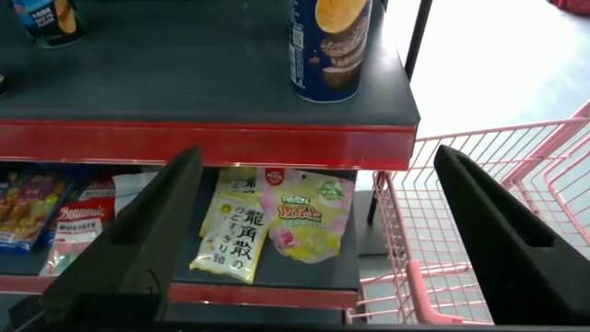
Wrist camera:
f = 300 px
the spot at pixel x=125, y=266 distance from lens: 2.8 in
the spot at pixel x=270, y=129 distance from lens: 10.2 in
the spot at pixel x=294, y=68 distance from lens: 10.1 in
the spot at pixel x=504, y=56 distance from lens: 85.3 in
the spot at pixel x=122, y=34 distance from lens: 15.7 in
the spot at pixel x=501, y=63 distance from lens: 83.7 in
